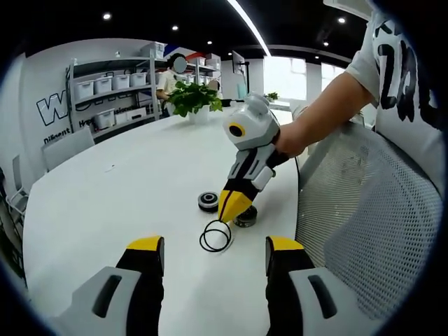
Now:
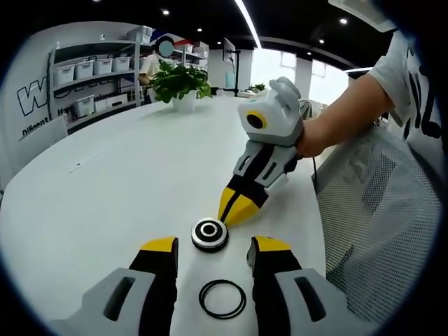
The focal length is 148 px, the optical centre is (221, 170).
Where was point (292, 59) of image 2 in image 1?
[302, 65]
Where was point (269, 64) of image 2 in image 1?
[280, 72]
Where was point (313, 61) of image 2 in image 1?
[322, 64]
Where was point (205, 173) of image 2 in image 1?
[212, 169]
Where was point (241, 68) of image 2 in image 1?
[252, 78]
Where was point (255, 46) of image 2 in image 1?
[265, 54]
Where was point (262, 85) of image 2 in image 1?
[275, 94]
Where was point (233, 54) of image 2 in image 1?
[243, 66]
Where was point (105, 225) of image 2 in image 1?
[140, 200]
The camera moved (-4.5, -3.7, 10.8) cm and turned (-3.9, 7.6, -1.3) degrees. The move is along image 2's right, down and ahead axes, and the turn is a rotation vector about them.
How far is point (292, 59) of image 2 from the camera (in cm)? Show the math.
Same point in image 1: (302, 65)
Lens distortion: too large to triangulate
Depth ≈ 374.2 cm
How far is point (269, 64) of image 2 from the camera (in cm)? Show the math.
Same point in image 1: (280, 72)
Lens distortion: too large to triangulate
Depth ≈ 411.7 cm
